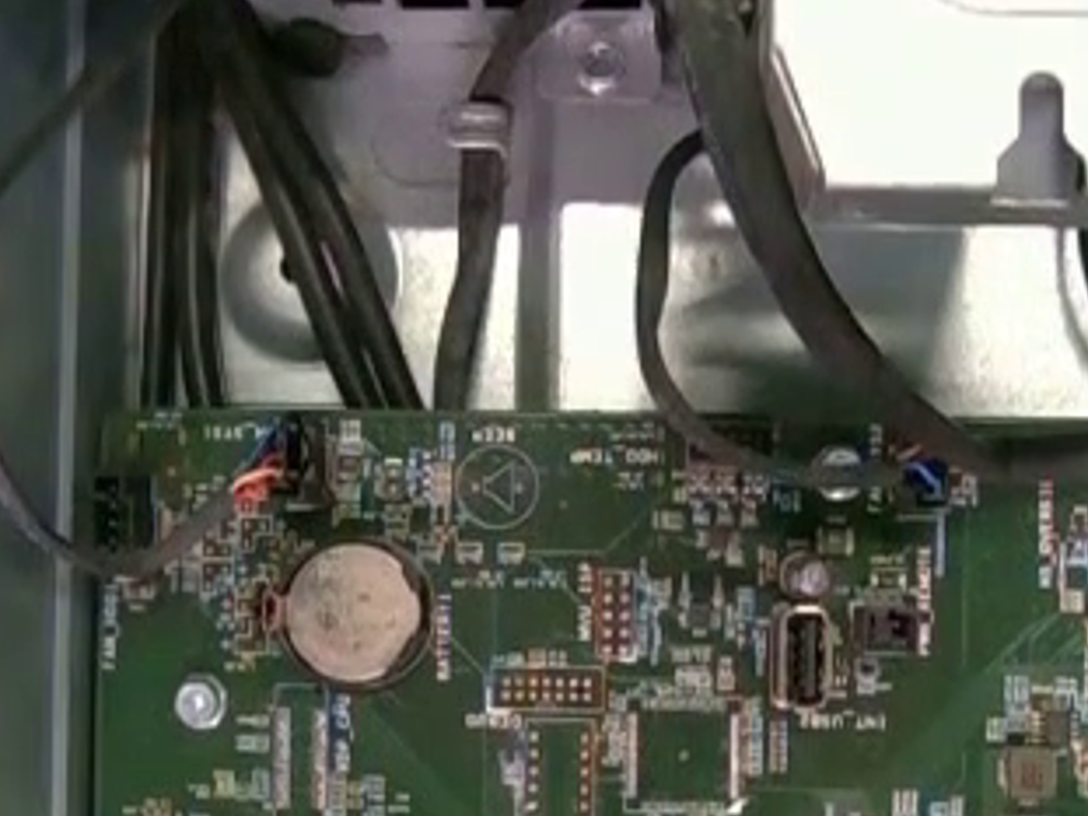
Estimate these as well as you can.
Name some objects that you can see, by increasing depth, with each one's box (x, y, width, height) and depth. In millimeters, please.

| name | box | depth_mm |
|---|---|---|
| black USB port | [770, 606, 66, 105] | 194 |
| black cable | [633, 133, 266, 357] | 214 |
| black cable | [227, 4, 196, 406] | 214 |
| black cable | [140, 39, 42, 371] | 222 |
| black cable | [178, 60, 53, 350] | 223 |

